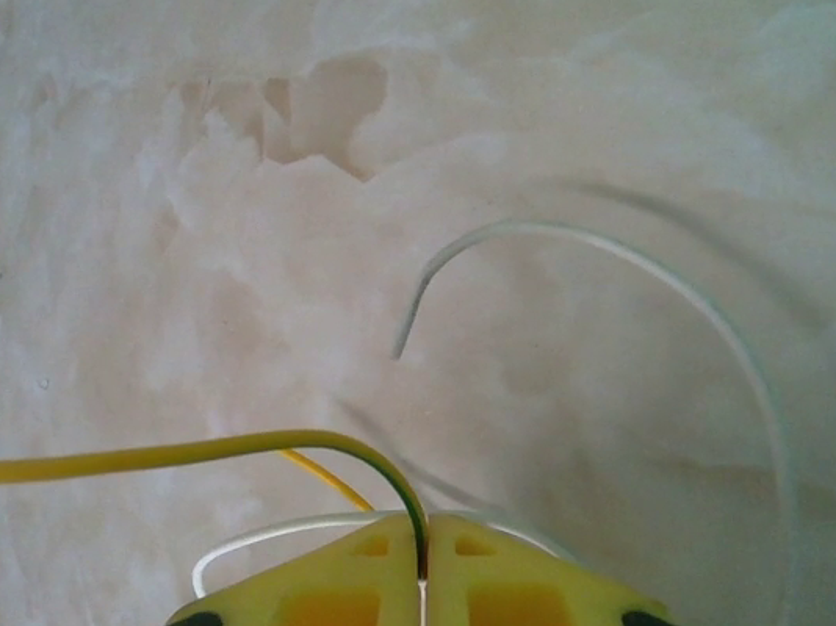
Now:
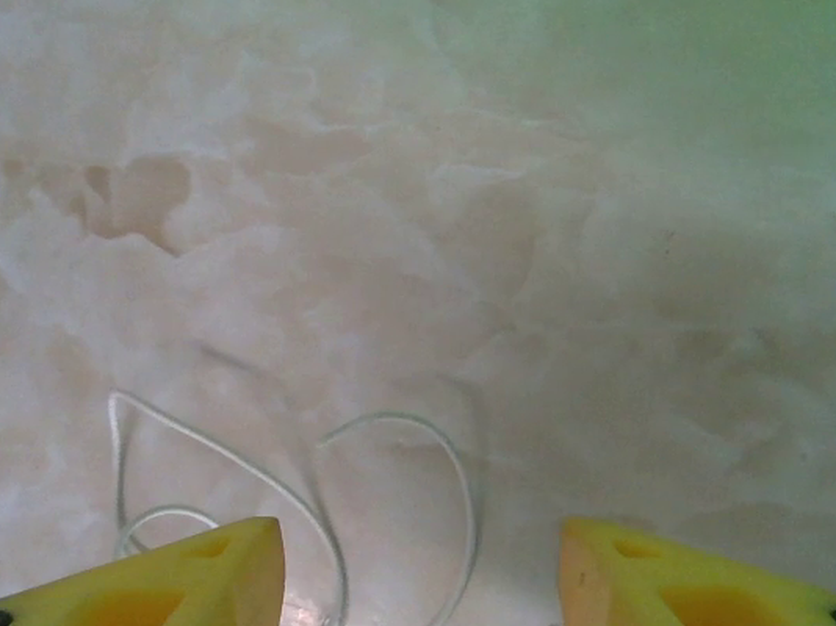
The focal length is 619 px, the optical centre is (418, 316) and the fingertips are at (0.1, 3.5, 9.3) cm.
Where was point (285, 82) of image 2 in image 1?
out of view
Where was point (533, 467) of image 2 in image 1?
out of view
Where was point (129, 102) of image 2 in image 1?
out of view
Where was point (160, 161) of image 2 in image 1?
[350, 63]
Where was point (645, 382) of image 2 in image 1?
out of view
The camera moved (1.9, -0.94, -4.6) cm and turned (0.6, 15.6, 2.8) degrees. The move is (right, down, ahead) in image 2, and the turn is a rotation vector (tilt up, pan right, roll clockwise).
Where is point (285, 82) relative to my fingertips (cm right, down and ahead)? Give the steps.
In image 1: out of view, so can't triangulate
Estimated depth ≈ 16.3 cm
Right of the camera = (x - centre x) × depth / focal length = (285 - 418) × 16.3 / 619 = -3.5 cm
Down from the camera = (y - centre y) × depth / focal length = (82 - 316) × 16.3 / 619 = -6.2 cm
Offset = (right, down, depth) - fingertips = (-3.5, -6.2, 16.3) - (0.1, 3.5, 9.3) = (-3.6, -9.7, 7.0) cm
Between the fingers? no
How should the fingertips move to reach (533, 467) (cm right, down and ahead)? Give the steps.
In image 1: out of view, so can't triangulate
Estimated depth ≈ 13.0 cm
Right of the camera = (x - centre x) × depth / focal length = (533 - 418) × 13.0 / 619 = 2.4 cm
Down from the camera = (y - centre y) × depth / focal length = (467 - 316) × 13.0 / 619 = 3.2 cm
Offset = (right, down, depth) - fingertips = (2.4, 3.2, 13.0) - (0.1, 3.5, 9.3) = (2.3, -0.3, 3.7) cm
Between the fingers? no
